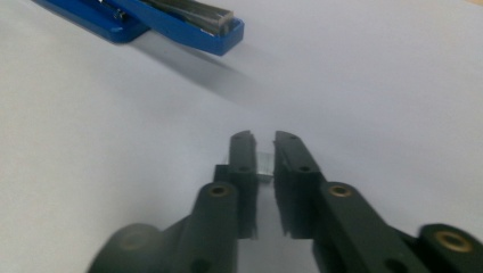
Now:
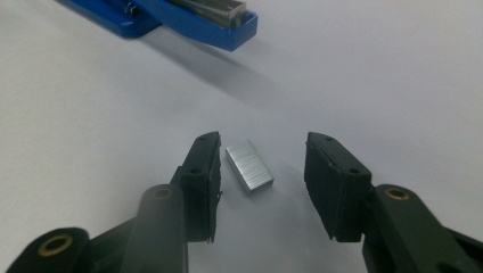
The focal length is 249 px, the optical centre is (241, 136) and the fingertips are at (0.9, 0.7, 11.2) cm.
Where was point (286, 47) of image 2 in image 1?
[270, 49]
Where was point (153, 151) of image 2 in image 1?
[153, 153]
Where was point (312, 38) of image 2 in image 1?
[294, 40]
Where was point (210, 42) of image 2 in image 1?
[200, 48]
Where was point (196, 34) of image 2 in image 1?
[187, 40]
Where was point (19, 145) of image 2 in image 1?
[21, 150]
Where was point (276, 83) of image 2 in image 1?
[262, 84]
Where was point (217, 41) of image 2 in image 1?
[206, 47]
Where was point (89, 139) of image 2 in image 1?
[89, 142]
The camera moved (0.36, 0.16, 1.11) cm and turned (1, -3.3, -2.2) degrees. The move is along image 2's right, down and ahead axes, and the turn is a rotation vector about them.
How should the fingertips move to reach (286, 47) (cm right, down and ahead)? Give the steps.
In image 1: (270, 49)
Lens distortion: small
With the camera's turn undone = (270, 49) rotated by (-1, 3.3, 2.2) degrees = (288, 55)
Parallax in y = 55 - 47 = 8 px, too small to triangulate
Depth by eye: about 17.3 cm
Right of the camera = (x - centre x) * depth / focal length = (286 - 241) * 17.3 / 249 = 3.1 cm
Down from the camera = (y - centre y) * depth / focal length = (47 - 136) * 17.3 / 249 = -6.2 cm
From the fingertips = (right, down, depth) - fingertips = (3.1, -6.2, 17.3) - (0.9, 0.7, 11.2) = (2.2, -6.9, 6.1) cm
Between the fingers? no
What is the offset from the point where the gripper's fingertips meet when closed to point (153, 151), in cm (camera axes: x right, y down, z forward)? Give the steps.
In image 1: (153, 153)
Lens distortion: small
With the camera's turn undone = (153, 153) rotated by (-1, 3.3, 2.2) degrees = (168, 154)
Parallax in x = 168 - 153 = 15 px
Pixels from centre = 168 - 241 = -73 px
Depth = (focal length * move right - pixels from centre * move ahead) / parallax = (249 * 0.36 - (-73) * 1.11) / 15 = (89.64 - (-81.03)) / 15 = 170.67 / 15 = 11.4 cm
Right of the camera = (x - centre x) * depth / focal length = (153 - 241) * 11.4 / 249 = -4.0 cm
Down from the camera = (y - centre y) * depth / focal length = (151 - 136) * 11.4 / 249 = 0.7 cm
From the fingertips = (right, down, depth) - fingertips = (-4.0, 0.7, 11.4) - (0.9, 0.7, 11.2) = (-4.9, 0.0, 0.2) cm
Between the fingers? maybe
